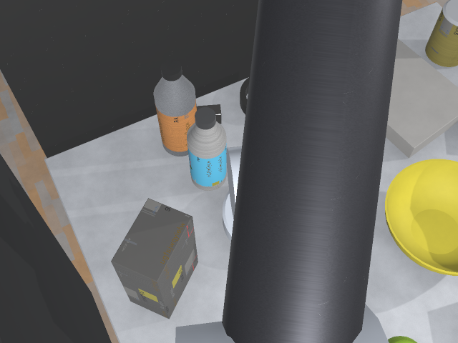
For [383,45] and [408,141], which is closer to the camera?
[383,45]

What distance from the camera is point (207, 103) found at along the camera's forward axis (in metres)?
1.02

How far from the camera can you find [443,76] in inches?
39.64

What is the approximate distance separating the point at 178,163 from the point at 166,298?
271mm

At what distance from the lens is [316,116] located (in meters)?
0.29

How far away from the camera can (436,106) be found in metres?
0.97

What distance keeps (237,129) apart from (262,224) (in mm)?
692

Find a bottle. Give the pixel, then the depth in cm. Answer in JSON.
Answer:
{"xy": [207, 151], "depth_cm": 82.3}

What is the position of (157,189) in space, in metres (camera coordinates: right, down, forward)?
(-0.117, 0.030, 0.927)

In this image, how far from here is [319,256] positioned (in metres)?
0.29

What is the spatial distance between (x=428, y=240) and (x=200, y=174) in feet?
1.22

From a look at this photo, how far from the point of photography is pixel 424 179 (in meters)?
0.90

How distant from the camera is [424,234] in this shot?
2.899 feet

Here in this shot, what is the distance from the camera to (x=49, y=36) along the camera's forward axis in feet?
3.35

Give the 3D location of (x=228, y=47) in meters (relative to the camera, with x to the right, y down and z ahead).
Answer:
(-0.001, -0.283, 1.285)

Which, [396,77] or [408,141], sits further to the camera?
[396,77]

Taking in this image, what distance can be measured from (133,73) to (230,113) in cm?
30.7

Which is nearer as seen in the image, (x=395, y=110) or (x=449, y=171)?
(x=449, y=171)
